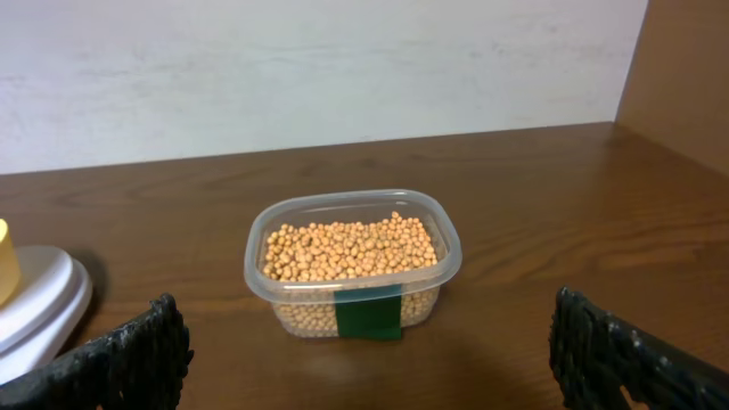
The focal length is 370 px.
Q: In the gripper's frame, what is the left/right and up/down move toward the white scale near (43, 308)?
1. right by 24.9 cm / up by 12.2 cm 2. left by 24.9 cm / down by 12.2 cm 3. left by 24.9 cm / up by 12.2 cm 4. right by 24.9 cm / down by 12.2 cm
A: 2
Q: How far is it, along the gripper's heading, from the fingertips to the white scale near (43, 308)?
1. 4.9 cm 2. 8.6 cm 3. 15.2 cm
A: 3
